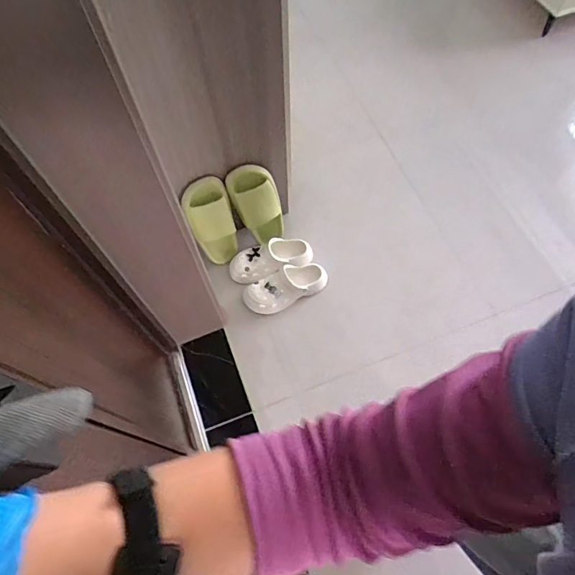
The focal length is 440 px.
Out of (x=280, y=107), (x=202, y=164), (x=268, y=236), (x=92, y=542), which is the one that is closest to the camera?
(x=92, y=542)

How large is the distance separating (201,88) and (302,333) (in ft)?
2.332

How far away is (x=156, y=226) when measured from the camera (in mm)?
1117

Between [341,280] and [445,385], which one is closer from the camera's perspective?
[445,385]

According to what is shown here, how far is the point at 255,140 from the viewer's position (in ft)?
3.731

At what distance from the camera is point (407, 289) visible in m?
1.583

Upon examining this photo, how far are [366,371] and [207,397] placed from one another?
470 mm

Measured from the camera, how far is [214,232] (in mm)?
1263

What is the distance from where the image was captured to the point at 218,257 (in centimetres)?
131.3

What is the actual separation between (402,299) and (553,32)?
128.2 cm

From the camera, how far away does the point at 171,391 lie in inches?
46.12

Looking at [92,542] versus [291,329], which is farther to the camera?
[291,329]

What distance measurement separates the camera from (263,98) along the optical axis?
1003 millimetres

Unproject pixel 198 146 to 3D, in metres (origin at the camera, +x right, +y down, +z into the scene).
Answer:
(-0.234, -0.368, 1.158)

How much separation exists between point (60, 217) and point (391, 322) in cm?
125.5

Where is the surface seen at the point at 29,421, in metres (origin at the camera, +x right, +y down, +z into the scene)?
(-0.161, 0.083, 0.275)

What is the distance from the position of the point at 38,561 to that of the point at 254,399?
3.558ft

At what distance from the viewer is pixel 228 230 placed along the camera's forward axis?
4.168 feet

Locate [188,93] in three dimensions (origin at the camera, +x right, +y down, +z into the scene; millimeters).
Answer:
(-223, -438, 999)

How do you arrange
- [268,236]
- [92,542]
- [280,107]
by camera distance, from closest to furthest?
[92,542], [280,107], [268,236]

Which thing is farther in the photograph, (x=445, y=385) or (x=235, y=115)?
(x=235, y=115)

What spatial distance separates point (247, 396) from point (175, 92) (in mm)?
823

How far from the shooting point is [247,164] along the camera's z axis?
115.2 cm
